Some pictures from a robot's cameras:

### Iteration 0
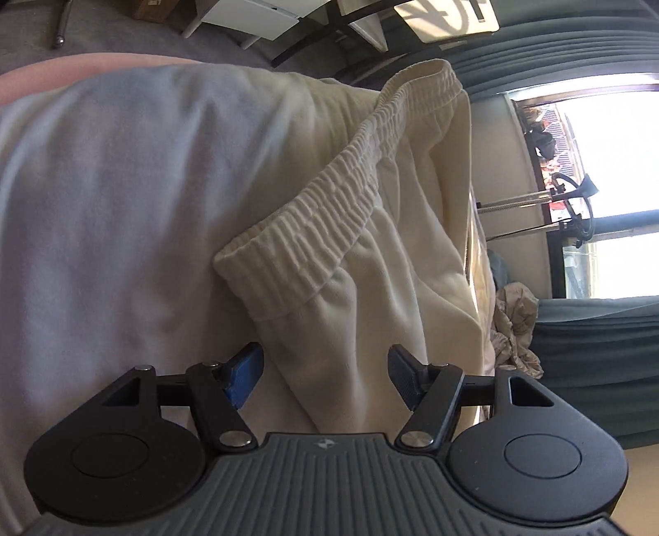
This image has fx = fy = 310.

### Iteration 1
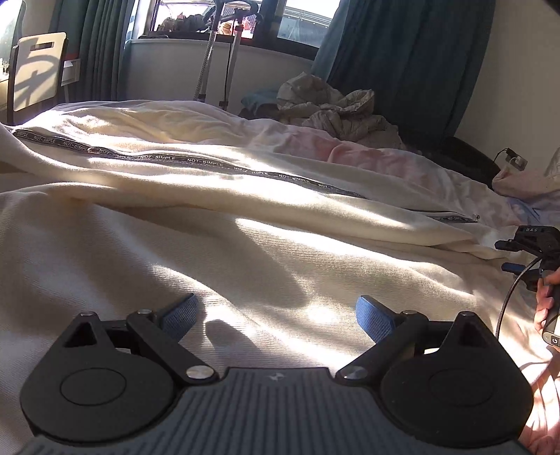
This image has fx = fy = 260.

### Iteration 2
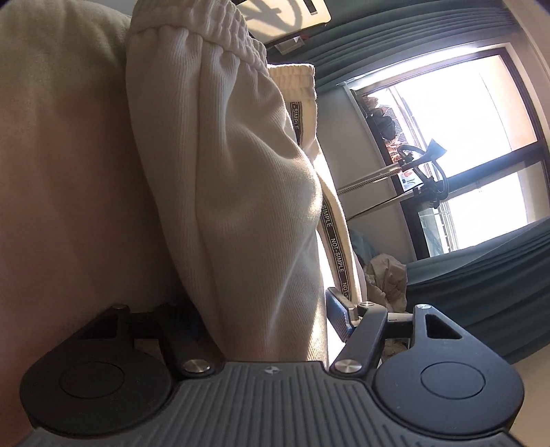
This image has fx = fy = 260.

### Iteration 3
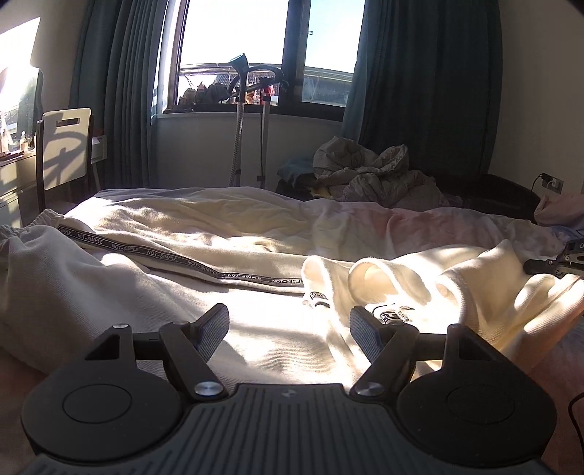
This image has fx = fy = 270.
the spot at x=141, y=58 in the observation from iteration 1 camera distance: 120 cm.
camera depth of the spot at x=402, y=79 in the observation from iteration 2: 133 cm.
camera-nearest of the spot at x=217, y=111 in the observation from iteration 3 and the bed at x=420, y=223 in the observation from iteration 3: The bed at x=420, y=223 in the observation from iteration 3.
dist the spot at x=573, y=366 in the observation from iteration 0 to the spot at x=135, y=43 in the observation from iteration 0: 257 cm.
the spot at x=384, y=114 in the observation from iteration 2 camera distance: 149 cm.
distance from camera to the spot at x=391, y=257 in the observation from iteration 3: 45 cm.
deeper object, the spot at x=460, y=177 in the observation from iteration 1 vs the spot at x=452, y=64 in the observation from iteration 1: The spot at x=452, y=64 in the observation from iteration 1.
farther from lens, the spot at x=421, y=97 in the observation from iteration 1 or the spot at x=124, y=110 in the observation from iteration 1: The spot at x=421, y=97 in the observation from iteration 1.
